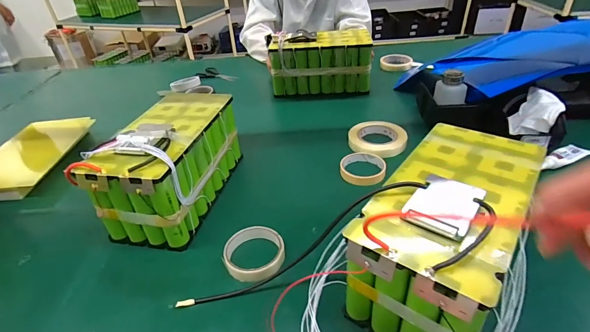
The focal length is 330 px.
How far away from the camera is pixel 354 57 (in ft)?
2.81

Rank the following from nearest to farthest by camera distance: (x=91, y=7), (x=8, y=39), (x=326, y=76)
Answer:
(x=326, y=76)
(x=8, y=39)
(x=91, y=7)

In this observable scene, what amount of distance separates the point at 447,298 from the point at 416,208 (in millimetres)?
88

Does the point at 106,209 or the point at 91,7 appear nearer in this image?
the point at 106,209

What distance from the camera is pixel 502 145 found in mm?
430

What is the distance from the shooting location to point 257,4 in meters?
1.17

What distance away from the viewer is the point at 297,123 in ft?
3.24

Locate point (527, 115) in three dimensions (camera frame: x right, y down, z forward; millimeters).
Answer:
(450, -98, 640)

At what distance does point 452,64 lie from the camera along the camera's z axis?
0.79m

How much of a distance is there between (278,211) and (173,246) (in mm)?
178

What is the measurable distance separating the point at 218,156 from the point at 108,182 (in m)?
0.19

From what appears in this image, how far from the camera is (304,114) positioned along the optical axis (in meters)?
0.98

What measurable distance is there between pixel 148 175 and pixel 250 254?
0.589 ft

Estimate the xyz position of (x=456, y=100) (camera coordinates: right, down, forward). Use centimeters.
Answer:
(32.9, -13.4, 67.3)

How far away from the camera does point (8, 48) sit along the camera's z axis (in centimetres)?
179.5

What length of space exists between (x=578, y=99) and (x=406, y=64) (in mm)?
445

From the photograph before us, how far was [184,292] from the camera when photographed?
0.45 metres

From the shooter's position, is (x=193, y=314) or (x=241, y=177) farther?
(x=241, y=177)

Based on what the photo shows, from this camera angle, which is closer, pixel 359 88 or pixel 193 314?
pixel 193 314

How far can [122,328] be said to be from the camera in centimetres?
41.4

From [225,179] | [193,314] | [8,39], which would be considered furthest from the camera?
[8,39]

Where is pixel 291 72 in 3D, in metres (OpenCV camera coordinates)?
(-0.010, -0.253, 0.897)

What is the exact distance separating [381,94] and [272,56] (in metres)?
0.32
